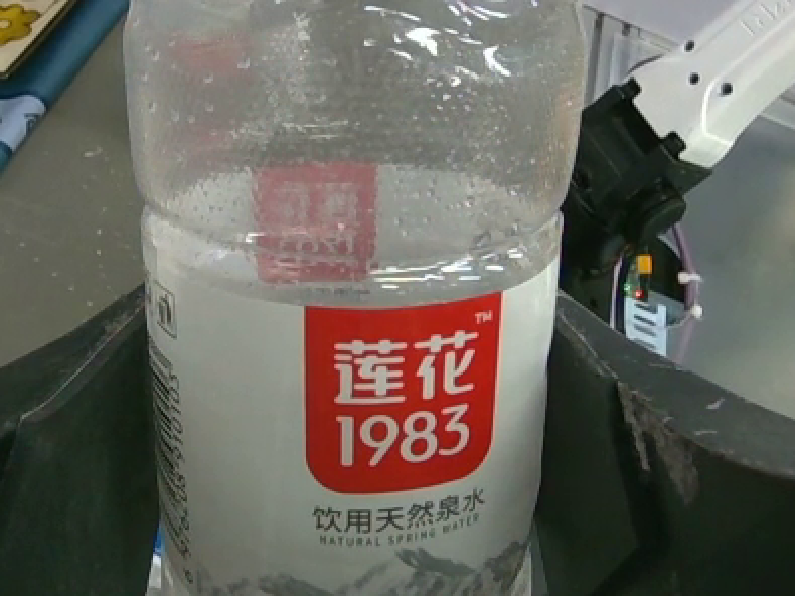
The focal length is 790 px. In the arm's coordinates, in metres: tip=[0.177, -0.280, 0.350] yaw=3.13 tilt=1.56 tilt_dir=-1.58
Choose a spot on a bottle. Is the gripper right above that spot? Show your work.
Bottle: pixel (351, 212)
Going straight down, the gripper lands at: (345, 291)
Offset right in the image: about -0.011 m
Offset up in the image: about -0.024 m (measured parallel to the ground, though from here the point appears above the landing spot)
Image right, in the arm's axes = (cos(yaw), sin(yaw)) = (cos(3.13), sin(3.13)) = (-1.000, 0.012)
Image up, in the arm's axes = (-sin(yaw), cos(yaw)) = (-0.012, -1.000)
Move = offset right * image right + offset up * image up = -0.011 * (-1.000, 0.012) + (-0.024) * (-0.012, -1.000) = (0.011, 0.024) m
New position = tip + move = (0.177, -0.280) + (0.011, 0.024) = (0.188, -0.256) m
Distance to move = sqrt(0.011^2 + 0.024^2) = 0.026 m
Lined up (within 0.02 m)? 0.026 >= 0.02, so no
